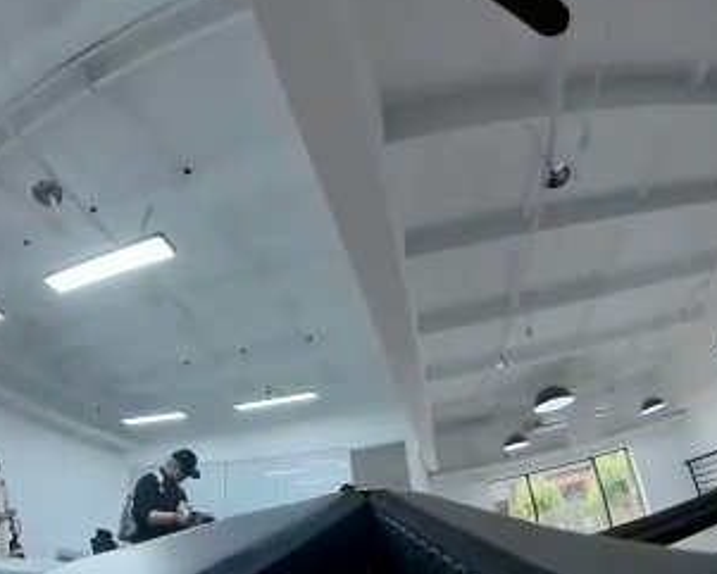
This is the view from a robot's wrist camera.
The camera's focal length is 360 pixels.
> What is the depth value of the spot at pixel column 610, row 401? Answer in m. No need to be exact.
6.45 meters
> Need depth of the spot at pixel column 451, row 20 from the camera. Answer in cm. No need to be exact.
214 centimeters
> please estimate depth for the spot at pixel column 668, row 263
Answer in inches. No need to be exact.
178 inches
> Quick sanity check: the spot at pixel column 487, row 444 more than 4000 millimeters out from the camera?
yes
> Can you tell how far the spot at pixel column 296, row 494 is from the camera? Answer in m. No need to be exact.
5.34 meters
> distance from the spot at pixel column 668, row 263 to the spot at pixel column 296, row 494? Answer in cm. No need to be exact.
702 centimeters
